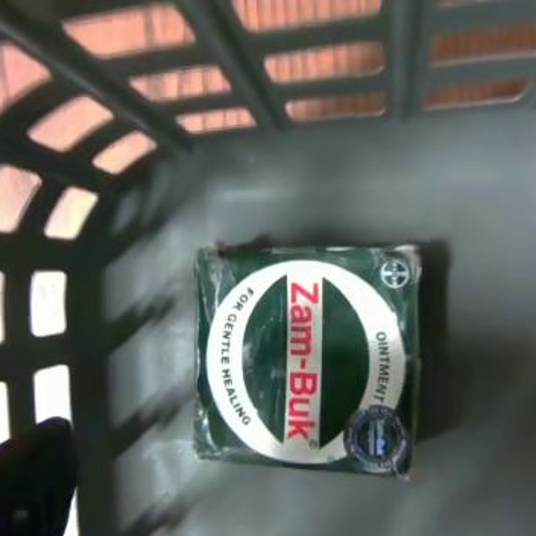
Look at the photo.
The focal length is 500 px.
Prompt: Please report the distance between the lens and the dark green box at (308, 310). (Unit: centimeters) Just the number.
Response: 13.4

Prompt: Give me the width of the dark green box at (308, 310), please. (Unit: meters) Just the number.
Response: 0.061

